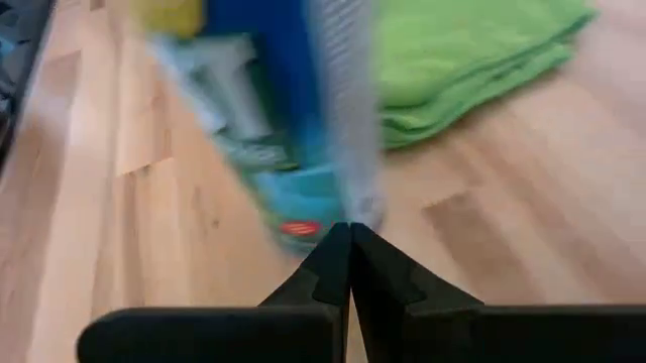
Which way, left or right, is the wrong direction to pan the camera to centre the cloth @ (465, 48)?
Left.
Suppose a robot drags the cloth @ (465, 48) a little to the left. Relative to the image, is that away from the centre or toward the centre?
Toward the centre.
